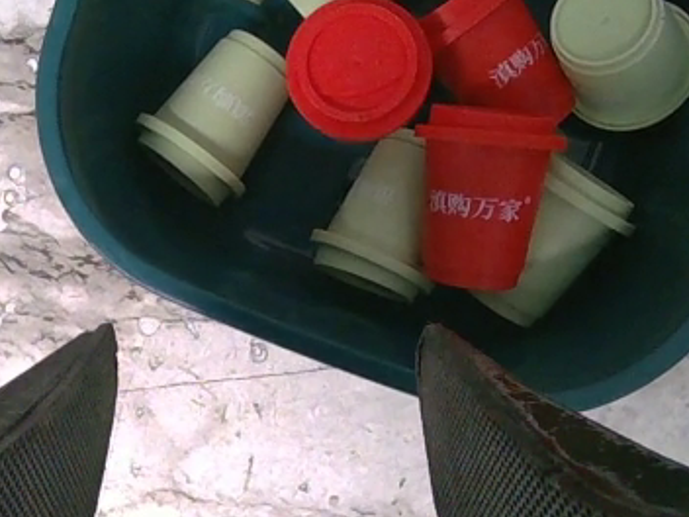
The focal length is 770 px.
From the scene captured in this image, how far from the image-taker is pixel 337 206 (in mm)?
233

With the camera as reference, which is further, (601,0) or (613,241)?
(613,241)

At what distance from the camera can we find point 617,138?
0.747ft

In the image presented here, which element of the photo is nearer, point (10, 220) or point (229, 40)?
point (229, 40)

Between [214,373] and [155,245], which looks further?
[214,373]

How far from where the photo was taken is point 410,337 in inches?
8.07

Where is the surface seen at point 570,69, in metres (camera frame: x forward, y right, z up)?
(0.193, 0.055, 0.046)

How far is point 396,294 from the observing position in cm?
21.0

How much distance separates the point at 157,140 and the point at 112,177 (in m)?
0.017

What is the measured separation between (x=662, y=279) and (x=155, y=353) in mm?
149

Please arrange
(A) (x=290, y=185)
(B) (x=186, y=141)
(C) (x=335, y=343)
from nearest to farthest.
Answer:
1. (C) (x=335, y=343)
2. (B) (x=186, y=141)
3. (A) (x=290, y=185)

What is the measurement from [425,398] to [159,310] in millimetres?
125

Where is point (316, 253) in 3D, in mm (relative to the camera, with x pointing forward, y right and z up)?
(233, -9, 1)

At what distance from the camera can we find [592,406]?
172 mm

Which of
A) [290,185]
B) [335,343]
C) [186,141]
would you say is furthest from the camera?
[290,185]

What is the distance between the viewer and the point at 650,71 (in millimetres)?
193

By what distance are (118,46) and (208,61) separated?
0.025 metres

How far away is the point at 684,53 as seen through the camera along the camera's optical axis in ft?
0.666

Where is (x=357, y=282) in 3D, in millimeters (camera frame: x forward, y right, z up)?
(218, 3, -7)

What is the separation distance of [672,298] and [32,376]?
14.0 centimetres

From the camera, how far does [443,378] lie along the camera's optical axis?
0.127m

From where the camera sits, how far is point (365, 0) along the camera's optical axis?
0.638ft

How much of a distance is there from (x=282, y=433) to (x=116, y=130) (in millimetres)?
107
